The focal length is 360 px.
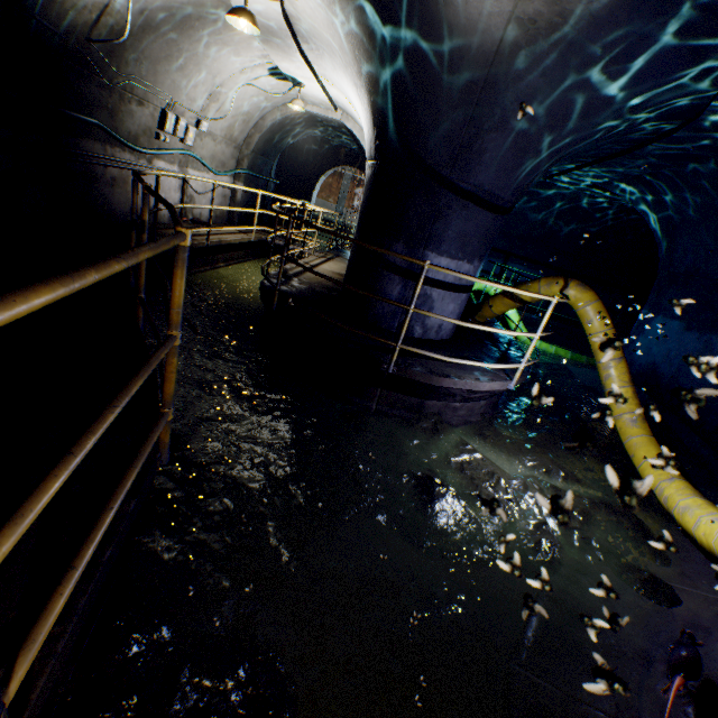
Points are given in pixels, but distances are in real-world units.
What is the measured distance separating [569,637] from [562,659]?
0.22m

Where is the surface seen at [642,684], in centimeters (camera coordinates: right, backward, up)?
(191, -242, -220)

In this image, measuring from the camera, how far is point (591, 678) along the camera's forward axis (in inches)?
95.2

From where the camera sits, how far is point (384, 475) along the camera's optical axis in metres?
3.80

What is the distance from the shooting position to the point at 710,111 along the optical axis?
170 inches

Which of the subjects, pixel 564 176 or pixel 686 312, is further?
pixel 564 176

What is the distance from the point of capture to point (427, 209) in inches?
193

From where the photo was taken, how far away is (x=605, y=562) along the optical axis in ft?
11.4

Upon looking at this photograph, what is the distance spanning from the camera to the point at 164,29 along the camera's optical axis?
5.82 metres

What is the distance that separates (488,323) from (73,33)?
841cm

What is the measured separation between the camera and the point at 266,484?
11.1 feet

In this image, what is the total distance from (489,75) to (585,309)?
12.5ft

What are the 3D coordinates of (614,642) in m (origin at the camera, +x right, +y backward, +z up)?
(1.91, -2.69, -2.13)

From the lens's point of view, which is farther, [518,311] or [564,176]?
[518,311]

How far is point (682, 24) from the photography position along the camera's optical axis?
10.4ft

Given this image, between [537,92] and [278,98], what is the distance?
817 centimetres

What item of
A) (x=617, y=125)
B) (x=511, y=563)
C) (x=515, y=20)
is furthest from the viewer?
(x=617, y=125)

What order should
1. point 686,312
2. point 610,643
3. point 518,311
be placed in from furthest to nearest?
point 518,311
point 686,312
point 610,643

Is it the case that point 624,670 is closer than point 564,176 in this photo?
Yes

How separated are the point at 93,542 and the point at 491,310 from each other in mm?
7056

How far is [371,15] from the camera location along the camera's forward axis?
3949 millimetres

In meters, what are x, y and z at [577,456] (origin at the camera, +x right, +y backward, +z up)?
(3.17, -5.22, -1.41)

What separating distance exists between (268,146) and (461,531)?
1302cm
